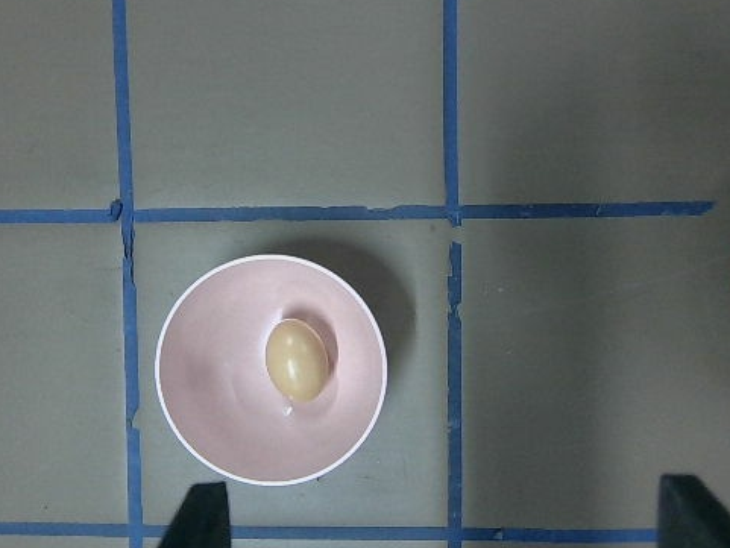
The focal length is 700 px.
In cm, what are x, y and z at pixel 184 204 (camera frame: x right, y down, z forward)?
(-13.3, -5.1, 51.9)

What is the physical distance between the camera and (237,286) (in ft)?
1.64

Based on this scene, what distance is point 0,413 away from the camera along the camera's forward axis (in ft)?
1.78

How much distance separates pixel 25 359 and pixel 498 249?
0.36 metres

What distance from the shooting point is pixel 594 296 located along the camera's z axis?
0.50 meters

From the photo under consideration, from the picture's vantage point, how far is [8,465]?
54.7 cm

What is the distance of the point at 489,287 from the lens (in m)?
0.51

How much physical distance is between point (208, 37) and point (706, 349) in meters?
0.42

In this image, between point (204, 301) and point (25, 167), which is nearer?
point (204, 301)

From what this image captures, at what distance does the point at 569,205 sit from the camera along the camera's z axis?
499mm

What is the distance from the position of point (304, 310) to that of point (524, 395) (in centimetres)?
17.2

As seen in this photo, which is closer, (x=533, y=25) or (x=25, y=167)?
(x=533, y=25)

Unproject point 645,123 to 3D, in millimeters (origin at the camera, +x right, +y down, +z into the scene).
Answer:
(199, -107, 490)

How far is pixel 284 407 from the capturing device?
0.51 metres

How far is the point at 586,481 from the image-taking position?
1.697 ft

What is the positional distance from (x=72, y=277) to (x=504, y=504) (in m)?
0.36

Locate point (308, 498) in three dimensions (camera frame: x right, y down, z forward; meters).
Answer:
(-0.042, 0.168, 0.534)

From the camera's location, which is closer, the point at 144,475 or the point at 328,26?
the point at 328,26

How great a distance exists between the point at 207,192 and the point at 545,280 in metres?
0.26

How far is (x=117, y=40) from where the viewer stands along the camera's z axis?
511 mm

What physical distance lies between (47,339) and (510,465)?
35.7 cm
